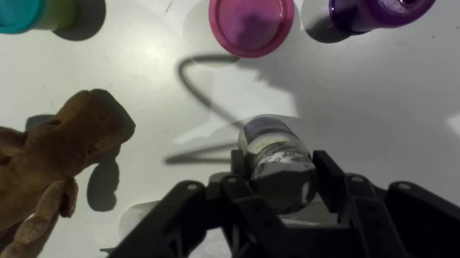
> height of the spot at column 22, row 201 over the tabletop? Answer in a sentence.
Its height is 4.5 cm.
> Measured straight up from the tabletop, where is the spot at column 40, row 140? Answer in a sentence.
Its height is 5.5 cm.
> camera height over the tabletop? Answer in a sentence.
The camera is at 22.5 cm.
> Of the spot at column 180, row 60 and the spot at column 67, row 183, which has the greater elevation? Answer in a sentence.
The spot at column 67, row 183 is higher.
